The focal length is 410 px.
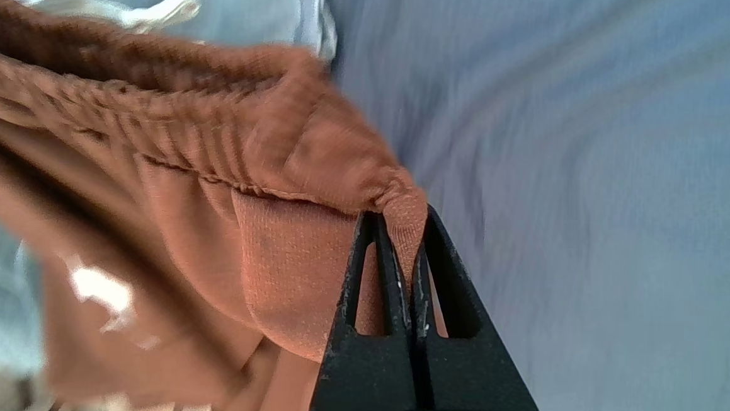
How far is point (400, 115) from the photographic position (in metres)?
0.291

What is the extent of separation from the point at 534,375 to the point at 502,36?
0.257 metres

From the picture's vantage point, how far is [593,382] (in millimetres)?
313

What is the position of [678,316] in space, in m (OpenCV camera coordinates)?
(0.224, 0.080, 0.287)

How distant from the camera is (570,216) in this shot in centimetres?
28.8

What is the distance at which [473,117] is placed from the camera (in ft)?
0.924

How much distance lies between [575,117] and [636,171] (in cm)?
5.6

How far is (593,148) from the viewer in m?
0.273

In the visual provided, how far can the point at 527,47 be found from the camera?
0.875 ft

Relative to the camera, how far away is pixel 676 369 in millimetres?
296

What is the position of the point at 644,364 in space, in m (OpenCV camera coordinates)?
(0.209, 0.119, 0.300)

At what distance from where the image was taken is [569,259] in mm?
295

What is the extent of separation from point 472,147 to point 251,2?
0.189m

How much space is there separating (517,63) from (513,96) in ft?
0.070

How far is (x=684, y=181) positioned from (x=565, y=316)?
0.122 m

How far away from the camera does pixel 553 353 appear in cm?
31.4

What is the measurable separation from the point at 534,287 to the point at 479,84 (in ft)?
0.510

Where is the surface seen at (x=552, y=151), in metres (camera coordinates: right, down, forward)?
(0.129, -0.037, 0.279)
